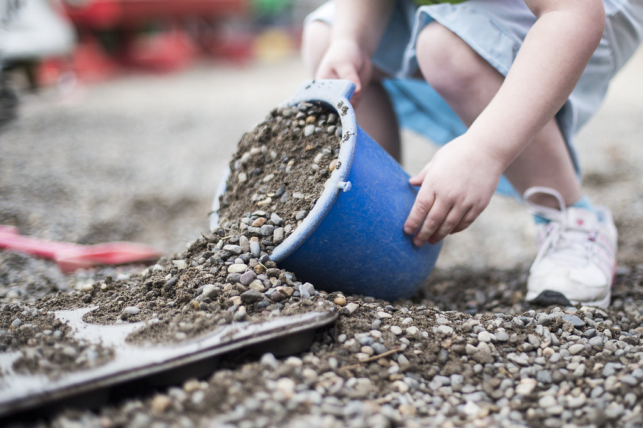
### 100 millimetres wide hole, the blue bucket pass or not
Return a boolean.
false

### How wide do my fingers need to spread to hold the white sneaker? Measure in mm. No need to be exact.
around 75 millimetres

